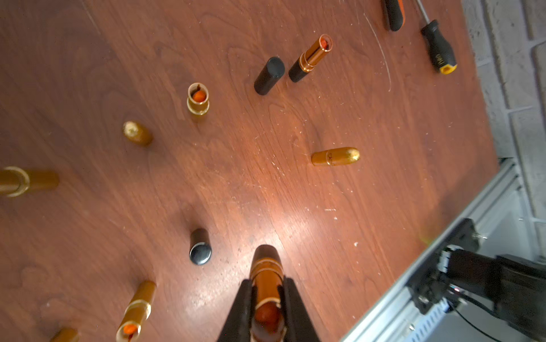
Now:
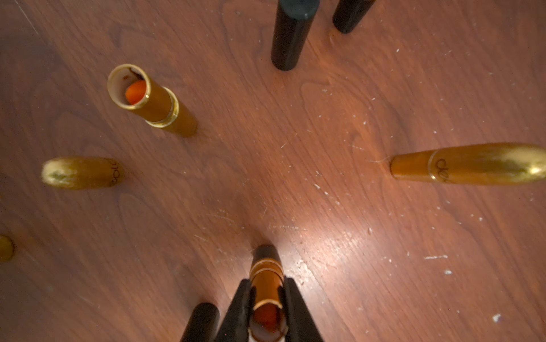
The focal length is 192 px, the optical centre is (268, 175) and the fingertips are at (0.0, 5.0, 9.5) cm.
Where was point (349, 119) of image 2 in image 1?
[293, 129]
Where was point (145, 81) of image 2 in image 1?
[206, 93]
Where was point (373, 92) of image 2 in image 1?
[305, 116]
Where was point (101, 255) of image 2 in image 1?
[130, 191]
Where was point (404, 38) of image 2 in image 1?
[322, 92]
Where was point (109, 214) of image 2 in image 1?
[140, 165]
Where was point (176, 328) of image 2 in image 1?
[179, 245]
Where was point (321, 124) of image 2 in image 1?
[278, 129]
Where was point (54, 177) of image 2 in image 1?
[130, 131]
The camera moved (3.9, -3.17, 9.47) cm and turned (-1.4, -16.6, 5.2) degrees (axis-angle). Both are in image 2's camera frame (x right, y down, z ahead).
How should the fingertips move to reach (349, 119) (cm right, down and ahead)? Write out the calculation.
Match in image 1: (293, 129)
Lens distortion: small
Corrected for the turn = (293, 129) rotated by (1.4, 16.6, -5.2) degrees = (349, 115)
Shift in y = 115 - 119 = -4 px, too small to triangulate
Estimated depth: about 14.3 cm
Right of the camera: about 6.0 cm
Down from the camera: about -3.9 cm
Offset = (right, down, depth) - fingertips = (6.0, -3.9, 14.3) - (0.0, 5.0, 9.5) = (6.0, -8.9, 4.8) cm
Is that point where the fingertips would close? no
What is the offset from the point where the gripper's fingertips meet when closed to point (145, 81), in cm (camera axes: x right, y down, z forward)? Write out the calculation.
Match in image 1: (206, 93)
Lens distortion: small
Corrected for the turn = (206, 93) rotated by (1.4, 16.6, -5.2) degrees = (256, 95)
Shift in x = 256 - 145 = 111 px
Pixels from centre = 256 - 268 = -12 px
Depth = (focal length * move right - pixels from centre * move ahead) / shift = (192 * 3.9 - (-12) * 9.47) / 111 = (748.8 - (-113.64)) / 111 = 862.44 / 111 = 7.8 cm
Right of the camera: about -5.0 cm
Down from the camera: about -3.6 cm
Offset = (right, down, depth) - fingertips = (-5.0, -3.6, 7.8) - (0.0, 5.0, 9.5) = (-5.0, -8.6, -1.7) cm
Is that point where the fingertips would close? no
